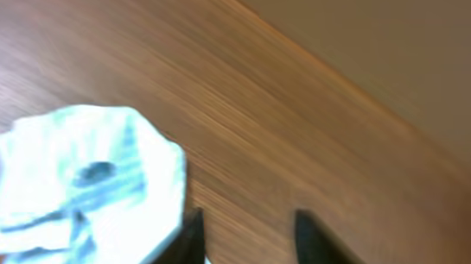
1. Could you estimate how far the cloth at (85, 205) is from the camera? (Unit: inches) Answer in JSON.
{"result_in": 9.0}
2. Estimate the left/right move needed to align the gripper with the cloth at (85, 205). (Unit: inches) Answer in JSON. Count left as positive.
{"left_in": 5.6}
